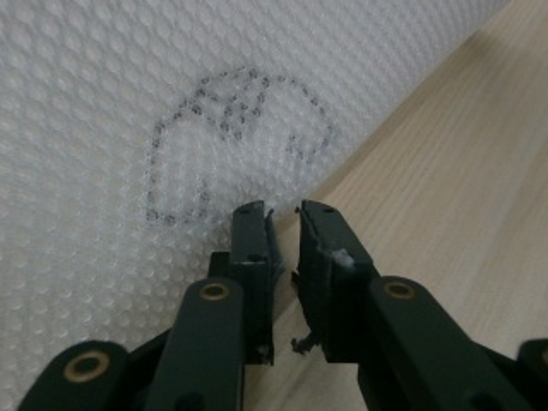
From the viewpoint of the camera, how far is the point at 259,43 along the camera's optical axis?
0.346 feet

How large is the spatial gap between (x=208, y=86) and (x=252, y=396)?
8.4 centimetres

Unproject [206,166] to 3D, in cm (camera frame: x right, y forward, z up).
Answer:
(-2.0, 10.8, 1.1)

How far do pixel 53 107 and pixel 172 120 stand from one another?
0.028m

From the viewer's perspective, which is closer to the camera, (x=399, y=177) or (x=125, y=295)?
(x=125, y=295)

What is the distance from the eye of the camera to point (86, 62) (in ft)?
0.270

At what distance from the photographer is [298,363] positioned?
0.106 metres

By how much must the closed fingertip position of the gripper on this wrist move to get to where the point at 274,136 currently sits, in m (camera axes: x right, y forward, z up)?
(-0.003, 0.004, 0.030)

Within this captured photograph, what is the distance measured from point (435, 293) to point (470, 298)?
0.012m

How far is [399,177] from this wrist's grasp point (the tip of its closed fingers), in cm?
5.2

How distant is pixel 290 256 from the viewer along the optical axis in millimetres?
105

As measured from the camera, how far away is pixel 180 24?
0.092 m

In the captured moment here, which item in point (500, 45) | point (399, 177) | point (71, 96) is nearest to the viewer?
point (71, 96)

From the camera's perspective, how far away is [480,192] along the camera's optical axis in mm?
141

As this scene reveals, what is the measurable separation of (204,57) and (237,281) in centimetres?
6.1

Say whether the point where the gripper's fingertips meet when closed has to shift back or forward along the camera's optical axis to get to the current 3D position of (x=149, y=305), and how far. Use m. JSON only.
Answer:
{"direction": "back", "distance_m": 0.022}

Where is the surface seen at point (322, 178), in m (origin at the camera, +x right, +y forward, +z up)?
(0.016, 0.122, 0.009)

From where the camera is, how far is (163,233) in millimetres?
104

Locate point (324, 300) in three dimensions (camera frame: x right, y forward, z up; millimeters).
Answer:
(10, 78, -20)

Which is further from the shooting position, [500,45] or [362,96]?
[500,45]

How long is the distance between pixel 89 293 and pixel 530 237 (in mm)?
144

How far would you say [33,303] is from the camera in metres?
0.090

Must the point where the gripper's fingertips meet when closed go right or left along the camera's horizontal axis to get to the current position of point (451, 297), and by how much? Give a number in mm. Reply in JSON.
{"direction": "right", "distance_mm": 53}

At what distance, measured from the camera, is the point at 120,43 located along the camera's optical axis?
0.279 ft

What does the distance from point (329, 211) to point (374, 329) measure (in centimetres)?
3.5

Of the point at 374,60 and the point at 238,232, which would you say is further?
the point at 374,60

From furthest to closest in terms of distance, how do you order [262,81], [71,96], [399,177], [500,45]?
[500,45] > [399,177] > [262,81] > [71,96]
